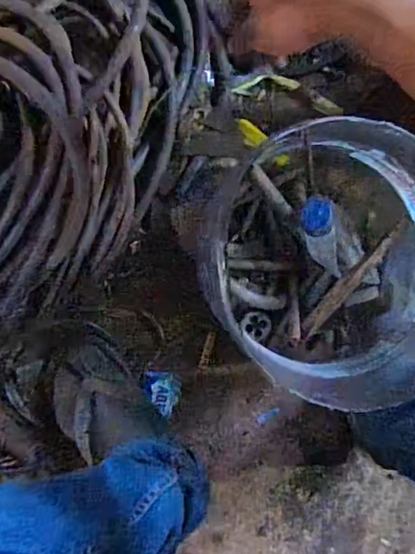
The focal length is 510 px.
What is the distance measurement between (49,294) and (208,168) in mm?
255

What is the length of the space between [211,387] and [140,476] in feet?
0.67

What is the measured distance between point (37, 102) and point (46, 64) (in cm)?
3.9

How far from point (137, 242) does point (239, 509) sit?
0.37 metres

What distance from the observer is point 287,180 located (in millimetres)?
618

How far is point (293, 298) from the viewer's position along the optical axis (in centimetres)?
60.2

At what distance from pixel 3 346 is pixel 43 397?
0.08 metres

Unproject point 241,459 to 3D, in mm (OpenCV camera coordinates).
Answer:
(45, 237, 696)

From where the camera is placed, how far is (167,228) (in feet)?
2.19

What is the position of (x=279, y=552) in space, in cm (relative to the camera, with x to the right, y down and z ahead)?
(9.5, 35.7, 70.0)

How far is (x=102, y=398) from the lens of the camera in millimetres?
649

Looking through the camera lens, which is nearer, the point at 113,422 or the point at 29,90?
the point at 29,90

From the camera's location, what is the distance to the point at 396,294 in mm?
575

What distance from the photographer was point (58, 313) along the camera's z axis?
63.9cm

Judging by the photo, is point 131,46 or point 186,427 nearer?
point 131,46

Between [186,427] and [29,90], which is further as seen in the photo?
[186,427]

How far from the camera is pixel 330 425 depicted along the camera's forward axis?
0.69 metres

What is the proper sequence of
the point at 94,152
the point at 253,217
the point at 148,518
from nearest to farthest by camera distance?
1. the point at 148,518
2. the point at 94,152
3. the point at 253,217

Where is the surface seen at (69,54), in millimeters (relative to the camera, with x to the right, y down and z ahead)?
(-140, -227, 518)

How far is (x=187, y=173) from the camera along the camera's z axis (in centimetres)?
66.2

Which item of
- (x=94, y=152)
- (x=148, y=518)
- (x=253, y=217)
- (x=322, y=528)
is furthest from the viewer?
(x=322, y=528)

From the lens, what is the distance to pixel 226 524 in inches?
27.45

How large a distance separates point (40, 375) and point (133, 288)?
159 millimetres
